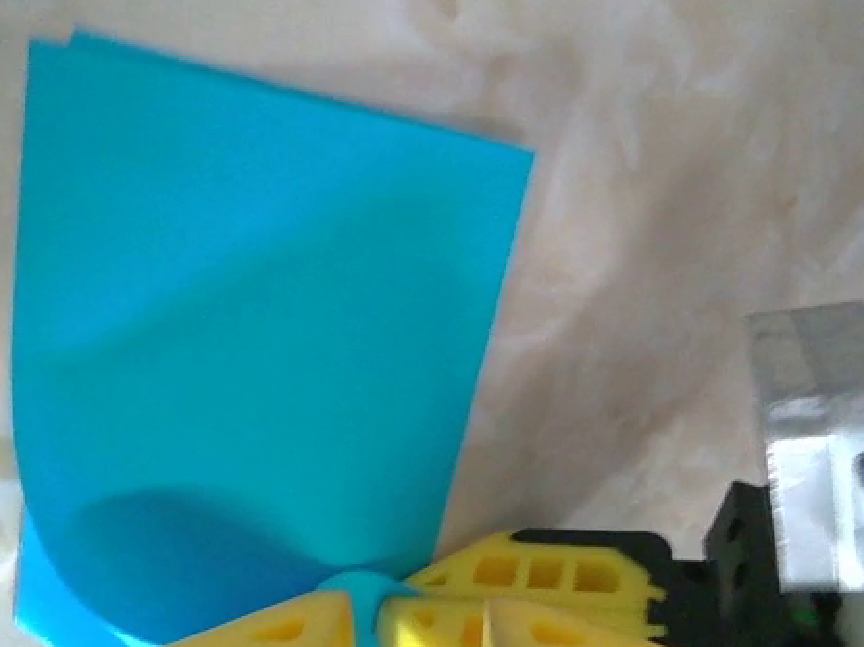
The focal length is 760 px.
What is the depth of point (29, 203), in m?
0.12
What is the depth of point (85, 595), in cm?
13.8
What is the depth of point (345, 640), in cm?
8.3
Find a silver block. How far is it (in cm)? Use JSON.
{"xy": [830, 445], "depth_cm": 11.6}
